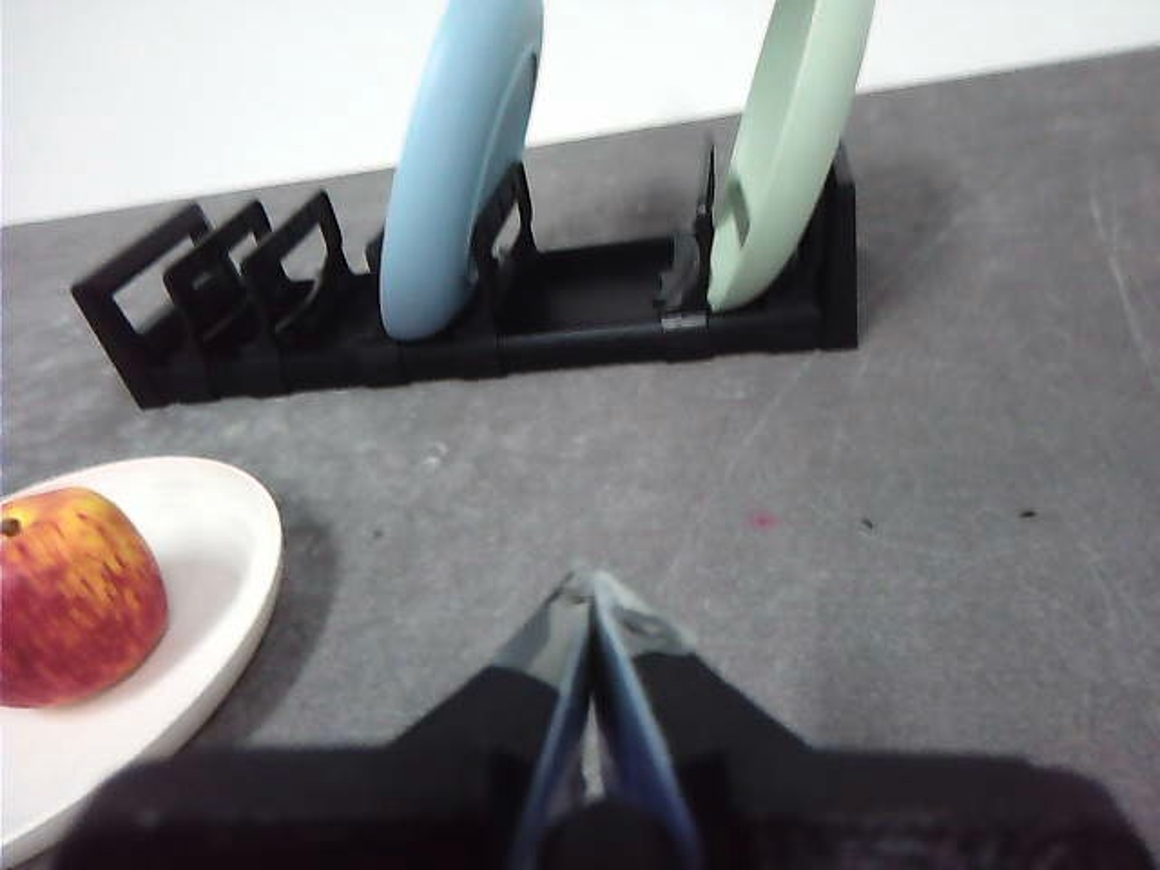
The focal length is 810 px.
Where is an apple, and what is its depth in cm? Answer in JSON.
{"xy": [73, 595], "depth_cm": 26.5}
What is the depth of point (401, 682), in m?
0.276
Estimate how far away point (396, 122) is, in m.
0.745
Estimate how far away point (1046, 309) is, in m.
0.382
